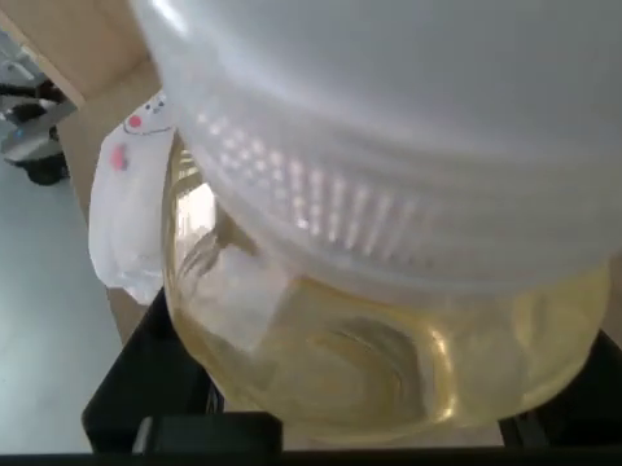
- Euclidean the spot at pixel x=60, y=71–the spot at pixel x=128, y=56 (m): 0.112
- the spot at pixel x=27, y=135 vs the spot at pixel x=128, y=56 nearer: spot at pixel x=128, y=56
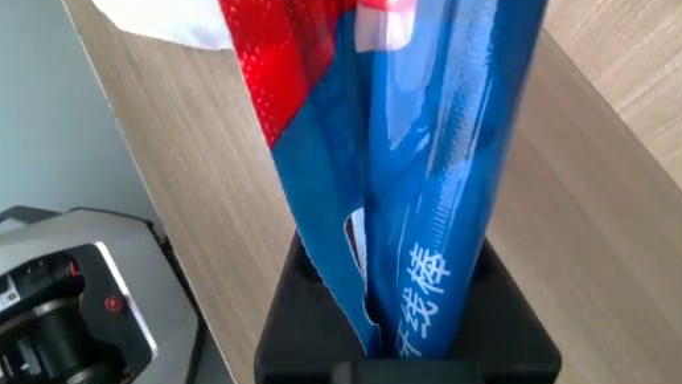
- Euclidean the spot at pixel x=176, y=125–the spot at pixel x=583, y=105 (m): 0.438
- the spot at pixel x=680, y=39 vs the spot at pixel x=583, y=105 nearer: spot at pixel x=680, y=39
